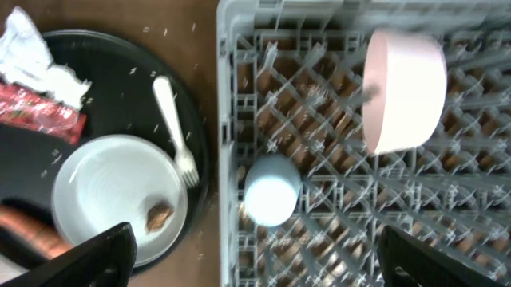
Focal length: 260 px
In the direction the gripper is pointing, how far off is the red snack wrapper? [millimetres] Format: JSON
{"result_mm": 269}
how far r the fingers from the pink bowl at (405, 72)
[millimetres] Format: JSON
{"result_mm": 187}
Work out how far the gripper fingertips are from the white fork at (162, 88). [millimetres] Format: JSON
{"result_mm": 315}
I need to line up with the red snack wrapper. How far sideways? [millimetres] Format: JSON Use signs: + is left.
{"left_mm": 313}
